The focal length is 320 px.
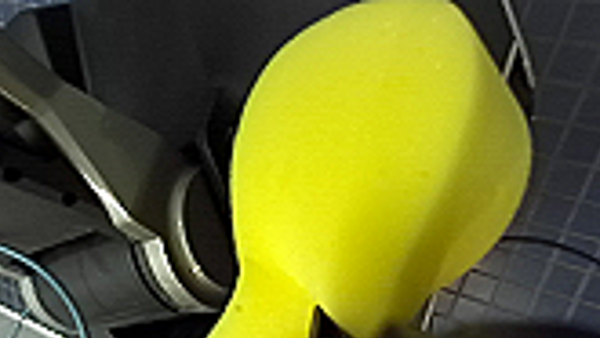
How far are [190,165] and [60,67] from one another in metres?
0.26

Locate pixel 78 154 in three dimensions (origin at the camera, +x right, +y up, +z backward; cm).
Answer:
(-13.2, 0.9, -18.5)

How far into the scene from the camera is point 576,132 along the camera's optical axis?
466 millimetres

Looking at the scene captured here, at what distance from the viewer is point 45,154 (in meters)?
0.19

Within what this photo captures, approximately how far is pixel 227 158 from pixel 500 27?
8.60 inches

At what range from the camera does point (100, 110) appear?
8.03 inches

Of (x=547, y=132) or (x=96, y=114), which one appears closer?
(x=96, y=114)

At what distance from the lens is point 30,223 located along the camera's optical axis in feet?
0.63

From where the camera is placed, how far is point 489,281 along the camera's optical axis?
548mm

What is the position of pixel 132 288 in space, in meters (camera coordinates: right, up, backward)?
(-0.119, -0.085, -0.221)

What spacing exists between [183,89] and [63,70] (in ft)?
0.53

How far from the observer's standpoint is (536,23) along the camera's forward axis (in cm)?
44.7

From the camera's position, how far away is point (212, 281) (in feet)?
0.74

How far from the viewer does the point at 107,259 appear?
0.22 m

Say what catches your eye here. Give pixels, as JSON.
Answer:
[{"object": "bright yellow sponge", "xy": [380, 183]}]

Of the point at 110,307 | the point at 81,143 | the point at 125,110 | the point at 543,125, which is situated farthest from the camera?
the point at 543,125

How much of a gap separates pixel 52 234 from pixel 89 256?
36 millimetres

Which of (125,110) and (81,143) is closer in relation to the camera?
(81,143)
